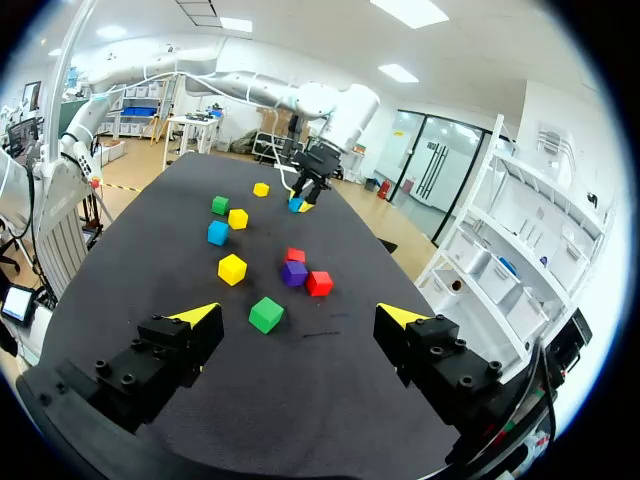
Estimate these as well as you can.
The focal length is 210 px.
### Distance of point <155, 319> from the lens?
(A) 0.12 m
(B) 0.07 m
(B) 0.07 m

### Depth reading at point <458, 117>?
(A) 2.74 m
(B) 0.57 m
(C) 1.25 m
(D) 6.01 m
(A) 2.74 m

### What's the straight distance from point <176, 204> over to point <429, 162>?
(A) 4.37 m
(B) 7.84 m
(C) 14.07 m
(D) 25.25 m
(A) 4.37 m

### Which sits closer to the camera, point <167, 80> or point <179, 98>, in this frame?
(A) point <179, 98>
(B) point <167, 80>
(B) point <167, 80>

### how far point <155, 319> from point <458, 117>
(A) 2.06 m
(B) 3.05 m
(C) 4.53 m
(C) 4.53 m

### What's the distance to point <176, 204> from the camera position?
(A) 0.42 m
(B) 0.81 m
(A) 0.42 m

